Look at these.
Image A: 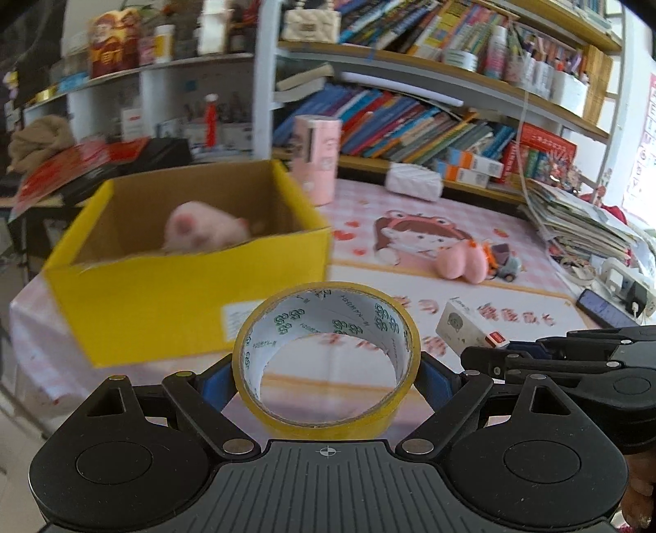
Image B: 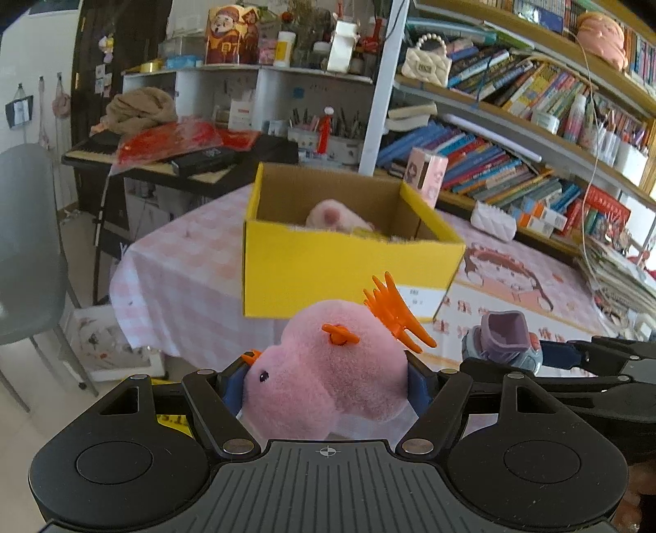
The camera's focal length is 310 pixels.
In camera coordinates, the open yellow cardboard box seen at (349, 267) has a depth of 300 mm.
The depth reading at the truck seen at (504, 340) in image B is 174 mm.
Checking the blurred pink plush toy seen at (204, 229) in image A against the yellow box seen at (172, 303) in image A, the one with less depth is the yellow box.
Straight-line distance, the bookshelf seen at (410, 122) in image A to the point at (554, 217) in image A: 406 mm.
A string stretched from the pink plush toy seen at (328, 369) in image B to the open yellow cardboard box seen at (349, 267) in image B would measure 193 mm.
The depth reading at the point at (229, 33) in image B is 698 mm.
